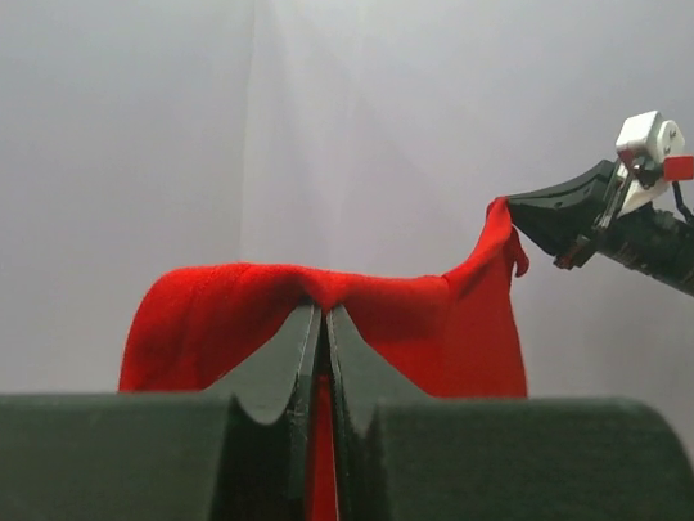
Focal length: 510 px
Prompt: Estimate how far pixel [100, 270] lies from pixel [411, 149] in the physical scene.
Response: 56.4 cm.

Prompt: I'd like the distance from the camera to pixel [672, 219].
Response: 44.7 cm.

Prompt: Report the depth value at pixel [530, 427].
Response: 3.2 cm.

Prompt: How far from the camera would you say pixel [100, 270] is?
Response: 81.5 cm.

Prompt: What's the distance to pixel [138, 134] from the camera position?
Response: 82.4 cm.

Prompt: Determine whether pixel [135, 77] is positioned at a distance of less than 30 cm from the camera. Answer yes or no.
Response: No.

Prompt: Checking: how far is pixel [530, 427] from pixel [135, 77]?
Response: 90.0 cm.

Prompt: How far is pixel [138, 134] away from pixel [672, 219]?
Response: 75.9 cm.

